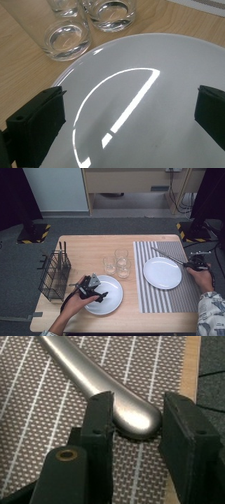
**please estimate depth for the metal knife at x=59, y=348
In millimeters, please. Digits only.**
123

**Between the spot at x=7, y=356 and the metal knife at x=59, y=348, what's the distance? In millimeters, please. Digits only.**
27

**Need to know the nearer one: the spot at x=120, y=345 or the spot at x=105, y=402.**
spot at x=105, y=402

